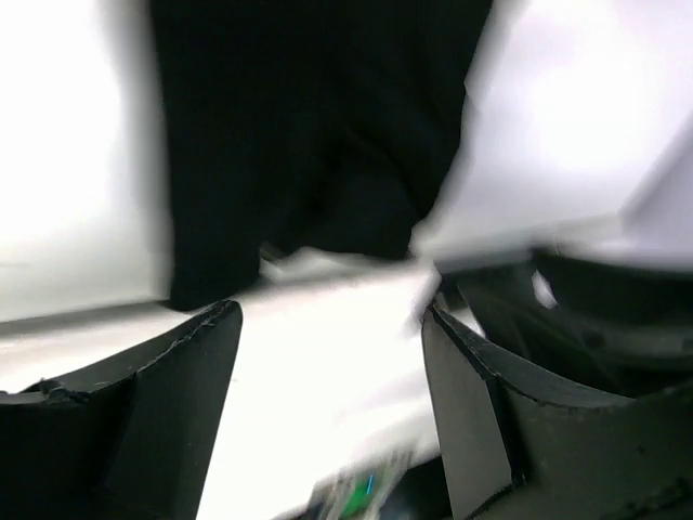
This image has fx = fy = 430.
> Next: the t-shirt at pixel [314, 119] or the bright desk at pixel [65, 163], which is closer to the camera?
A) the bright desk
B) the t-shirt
A
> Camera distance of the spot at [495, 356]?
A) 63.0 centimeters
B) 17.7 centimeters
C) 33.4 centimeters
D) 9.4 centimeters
D
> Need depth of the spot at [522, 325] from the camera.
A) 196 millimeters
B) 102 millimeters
A
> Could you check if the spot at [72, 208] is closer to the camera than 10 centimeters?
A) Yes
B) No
B
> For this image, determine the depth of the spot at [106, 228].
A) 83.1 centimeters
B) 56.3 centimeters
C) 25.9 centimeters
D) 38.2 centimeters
C
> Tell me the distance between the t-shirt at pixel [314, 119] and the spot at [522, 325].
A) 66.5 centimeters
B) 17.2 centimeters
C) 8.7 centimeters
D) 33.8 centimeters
B
